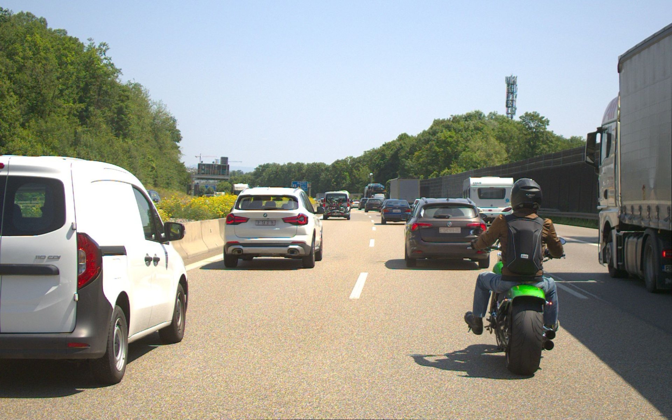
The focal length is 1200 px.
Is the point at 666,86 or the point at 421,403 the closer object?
the point at 421,403

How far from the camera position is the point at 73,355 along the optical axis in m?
8.05

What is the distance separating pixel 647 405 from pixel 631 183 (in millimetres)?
12838

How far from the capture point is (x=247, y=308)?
16.2 metres

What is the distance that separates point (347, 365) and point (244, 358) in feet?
3.44

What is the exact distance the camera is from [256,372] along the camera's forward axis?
10466mm

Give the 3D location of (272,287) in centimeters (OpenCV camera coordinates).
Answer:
(-101, 134, 1988)

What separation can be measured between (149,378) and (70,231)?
6.80 ft

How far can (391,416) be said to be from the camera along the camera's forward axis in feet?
27.4

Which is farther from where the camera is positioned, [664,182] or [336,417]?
[664,182]

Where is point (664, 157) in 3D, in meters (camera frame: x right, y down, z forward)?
(5.12, -0.74, 18.57)

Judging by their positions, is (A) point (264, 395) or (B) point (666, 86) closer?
(A) point (264, 395)

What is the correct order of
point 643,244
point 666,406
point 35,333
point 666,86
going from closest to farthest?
1. point 35,333
2. point 666,406
3. point 666,86
4. point 643,244

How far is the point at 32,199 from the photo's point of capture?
26.7 feet

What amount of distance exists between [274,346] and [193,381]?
2264 mm

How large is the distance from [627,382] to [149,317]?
13.4ft

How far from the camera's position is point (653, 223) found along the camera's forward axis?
19.2 meters

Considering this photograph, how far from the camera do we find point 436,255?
24.0 meters

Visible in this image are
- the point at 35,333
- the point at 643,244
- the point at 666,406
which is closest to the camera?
the point at 35,333

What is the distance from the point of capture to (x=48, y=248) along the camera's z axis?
319 inches

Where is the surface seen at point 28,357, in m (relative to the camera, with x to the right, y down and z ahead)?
(-2.05, 1.01, 8.02)

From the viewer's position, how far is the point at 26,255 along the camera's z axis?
8.05 meters

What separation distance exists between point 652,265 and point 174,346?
10646 mm
